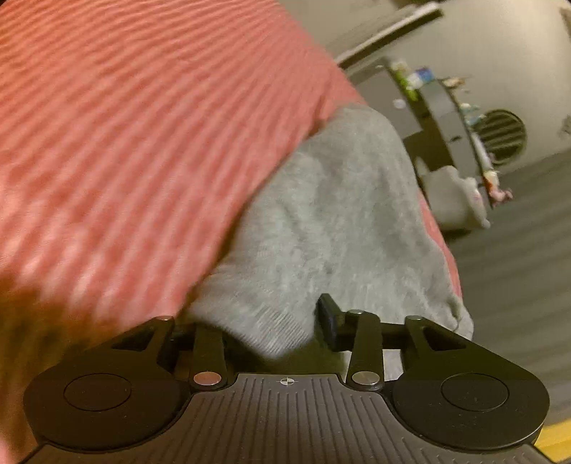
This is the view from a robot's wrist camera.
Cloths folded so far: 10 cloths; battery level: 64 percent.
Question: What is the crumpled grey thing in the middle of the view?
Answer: It looks like a piece of grey cloth, such as a towel.

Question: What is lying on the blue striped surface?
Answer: The striped surface is reddish-orange, not blue; a grey cloth lies on it.

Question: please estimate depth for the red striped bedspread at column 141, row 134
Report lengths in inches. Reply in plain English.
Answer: About 5.0 inches.

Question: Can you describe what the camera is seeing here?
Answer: A crumpled grey cloth lies on a reddish-orange striped cover, with the black fingers of a gripper at the bottom of the view. The scene is tilted, and a blurry background at the upper right shows a dark surface with some small items and a white object near it.

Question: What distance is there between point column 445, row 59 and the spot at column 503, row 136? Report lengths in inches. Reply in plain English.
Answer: About 26.4 inches, straight-line.

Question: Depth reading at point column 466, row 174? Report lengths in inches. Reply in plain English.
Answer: The camera is 50.6 inches from point column 466, row 174.

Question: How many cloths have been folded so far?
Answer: So far, 10 cloths have been folded.

